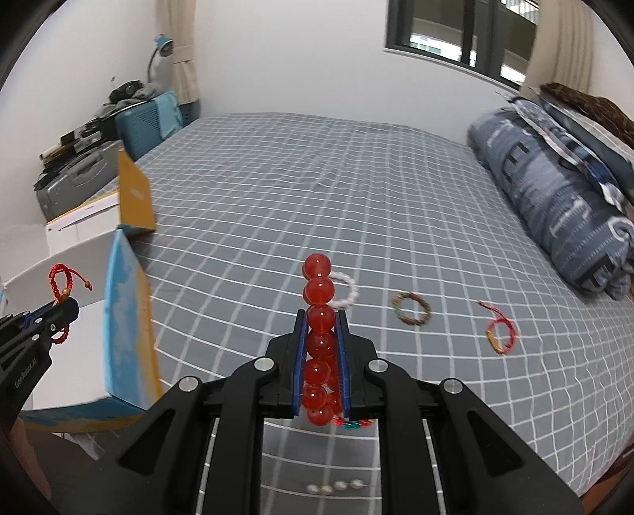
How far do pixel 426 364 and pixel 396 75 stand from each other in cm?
111.6

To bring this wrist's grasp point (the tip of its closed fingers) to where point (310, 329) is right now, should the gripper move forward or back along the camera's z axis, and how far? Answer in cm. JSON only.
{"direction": "back", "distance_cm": 2.2}

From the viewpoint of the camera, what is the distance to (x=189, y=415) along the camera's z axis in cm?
4.8

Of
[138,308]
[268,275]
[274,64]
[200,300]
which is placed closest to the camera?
[138,308]

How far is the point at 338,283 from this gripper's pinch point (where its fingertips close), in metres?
0.24

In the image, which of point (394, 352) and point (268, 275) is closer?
point (394, 352)

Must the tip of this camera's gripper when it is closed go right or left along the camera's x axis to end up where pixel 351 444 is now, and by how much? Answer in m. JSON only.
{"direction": "right", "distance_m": 0.028}

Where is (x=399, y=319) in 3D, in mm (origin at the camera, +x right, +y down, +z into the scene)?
(106, 87, 325)

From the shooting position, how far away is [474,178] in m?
0.76

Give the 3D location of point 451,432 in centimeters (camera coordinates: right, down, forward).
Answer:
(3.4, 4.6, 4.6)

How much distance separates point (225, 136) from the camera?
2.877ft

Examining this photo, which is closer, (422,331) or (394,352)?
(394,352)

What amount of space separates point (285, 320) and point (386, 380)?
261 millimetres

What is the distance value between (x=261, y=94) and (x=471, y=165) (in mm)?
1032

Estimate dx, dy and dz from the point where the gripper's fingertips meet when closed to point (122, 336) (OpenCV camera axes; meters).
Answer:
(-0.209, 0.044, 0.048)

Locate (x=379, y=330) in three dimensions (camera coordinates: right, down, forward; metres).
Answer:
(0.074, 0.097, 0.310)

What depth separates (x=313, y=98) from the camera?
3.191 feet

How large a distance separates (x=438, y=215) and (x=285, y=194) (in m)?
0.39

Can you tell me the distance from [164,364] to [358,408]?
30.1cm

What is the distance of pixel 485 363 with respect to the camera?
26.9 cm

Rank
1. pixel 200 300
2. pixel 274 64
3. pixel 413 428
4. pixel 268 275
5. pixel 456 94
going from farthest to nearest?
pixel 274 64, pixel 456 94, pixel 268 275, pixel 200 300, pixel 413 428

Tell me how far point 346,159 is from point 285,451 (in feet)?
2.62

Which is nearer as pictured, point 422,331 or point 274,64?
point 422,331

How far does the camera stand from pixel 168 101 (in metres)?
0.84

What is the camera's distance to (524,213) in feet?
1.89

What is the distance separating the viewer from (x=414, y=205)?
0.60m

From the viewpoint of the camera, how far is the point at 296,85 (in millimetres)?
938
